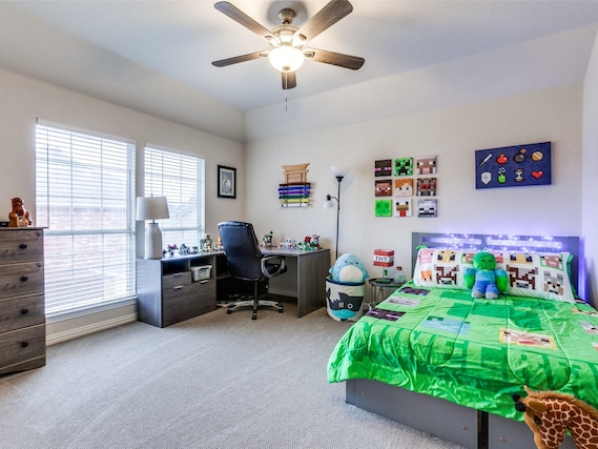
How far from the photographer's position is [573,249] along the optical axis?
2947mm

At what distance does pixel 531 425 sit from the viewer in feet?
4.17

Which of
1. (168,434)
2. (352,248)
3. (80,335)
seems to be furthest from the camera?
(352,248)

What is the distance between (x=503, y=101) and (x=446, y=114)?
21.3 inches

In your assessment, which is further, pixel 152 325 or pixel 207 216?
pixel 207 216

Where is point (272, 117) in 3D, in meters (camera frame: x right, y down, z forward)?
(-0.37, -1.50, 4.36)

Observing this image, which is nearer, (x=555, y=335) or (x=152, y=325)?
(x=555, y=335)

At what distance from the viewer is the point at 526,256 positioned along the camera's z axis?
2.81m

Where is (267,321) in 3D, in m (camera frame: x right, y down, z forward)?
(-0.36, 1.11, 3.60)

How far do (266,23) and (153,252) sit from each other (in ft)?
8.26

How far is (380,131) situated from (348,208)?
3.44ft

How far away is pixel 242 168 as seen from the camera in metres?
5.06

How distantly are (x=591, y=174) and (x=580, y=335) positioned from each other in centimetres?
166

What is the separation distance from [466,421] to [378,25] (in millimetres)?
2690

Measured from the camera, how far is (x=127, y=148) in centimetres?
350

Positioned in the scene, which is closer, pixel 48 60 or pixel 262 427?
pixel 262 427

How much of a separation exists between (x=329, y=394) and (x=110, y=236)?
9.07 ft

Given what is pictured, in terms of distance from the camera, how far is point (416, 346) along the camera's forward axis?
1.76 metres

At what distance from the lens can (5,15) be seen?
7.21 feet

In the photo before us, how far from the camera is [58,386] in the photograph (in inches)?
86.0

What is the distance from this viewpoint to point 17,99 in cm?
265

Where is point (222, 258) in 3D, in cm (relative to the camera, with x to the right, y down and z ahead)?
(-112, 49, 453)

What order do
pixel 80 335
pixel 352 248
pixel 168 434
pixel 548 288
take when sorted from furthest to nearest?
pixel 352 248 > pixel 80 335 > pixel 548 288 > pixel 168 434
